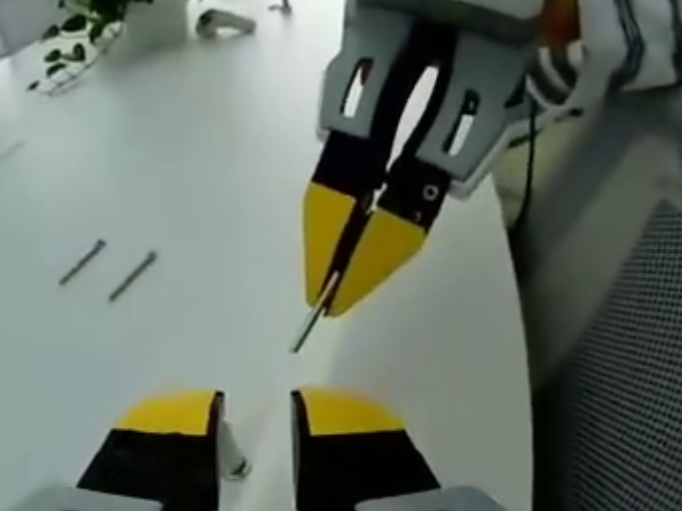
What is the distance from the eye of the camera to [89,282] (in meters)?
0.27

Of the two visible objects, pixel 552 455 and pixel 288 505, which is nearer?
pixel 288 505

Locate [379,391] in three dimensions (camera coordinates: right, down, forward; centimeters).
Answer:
(2.3, 7.4, 22.5)

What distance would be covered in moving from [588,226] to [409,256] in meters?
0.20

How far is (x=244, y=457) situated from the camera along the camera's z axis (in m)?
0.19

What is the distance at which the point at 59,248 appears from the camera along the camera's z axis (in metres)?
0.29

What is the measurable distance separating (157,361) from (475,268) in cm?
21.7

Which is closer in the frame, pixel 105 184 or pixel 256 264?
pixel 256 264

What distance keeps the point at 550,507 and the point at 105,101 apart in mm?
679

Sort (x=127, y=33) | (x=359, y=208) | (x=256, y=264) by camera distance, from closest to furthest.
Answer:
(x=359, y=208) → (x=256, y=264) → (x=127, y=33)

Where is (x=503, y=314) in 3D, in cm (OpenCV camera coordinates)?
(10.7, 4.0, 26.2)

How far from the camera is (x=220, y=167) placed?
1.250 feet

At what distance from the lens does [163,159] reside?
0.39 m

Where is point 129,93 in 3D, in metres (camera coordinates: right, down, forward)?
(-0.306, -0.238, 0.535)

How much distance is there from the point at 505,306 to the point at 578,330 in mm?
64

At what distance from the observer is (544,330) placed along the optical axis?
0.975ft

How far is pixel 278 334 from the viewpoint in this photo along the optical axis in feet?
0.82

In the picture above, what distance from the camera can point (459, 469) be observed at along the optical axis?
7.51 inches

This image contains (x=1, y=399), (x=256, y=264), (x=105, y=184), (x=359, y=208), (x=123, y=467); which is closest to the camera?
(x=123, y=467)

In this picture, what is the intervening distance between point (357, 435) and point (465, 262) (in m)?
0.22

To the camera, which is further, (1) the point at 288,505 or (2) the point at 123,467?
(1) the point at 288,505

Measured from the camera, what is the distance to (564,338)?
0.905 ft

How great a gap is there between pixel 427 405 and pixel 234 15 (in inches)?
31.29
